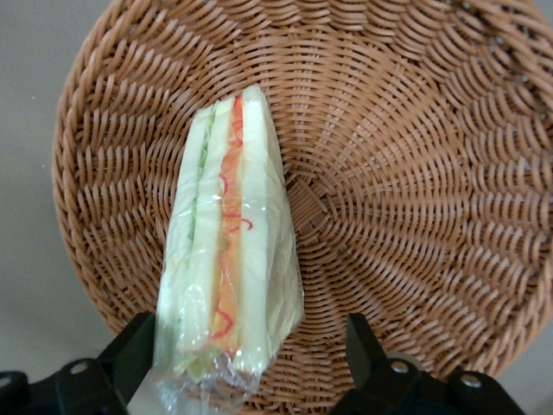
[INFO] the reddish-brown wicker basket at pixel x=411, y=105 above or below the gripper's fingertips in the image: above
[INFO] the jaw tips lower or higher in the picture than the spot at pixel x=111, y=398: higher
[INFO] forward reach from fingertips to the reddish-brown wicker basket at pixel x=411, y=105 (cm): 5
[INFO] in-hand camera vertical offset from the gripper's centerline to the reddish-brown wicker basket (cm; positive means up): +11
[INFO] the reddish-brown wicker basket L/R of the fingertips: right
